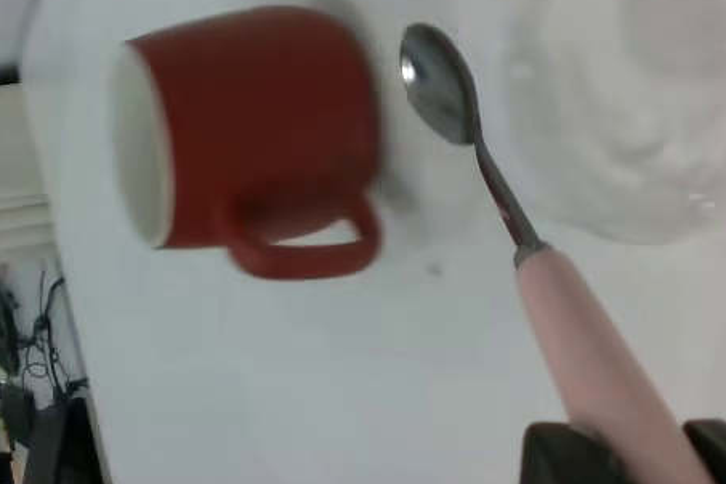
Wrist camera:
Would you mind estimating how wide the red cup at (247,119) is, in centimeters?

10.7 cm.

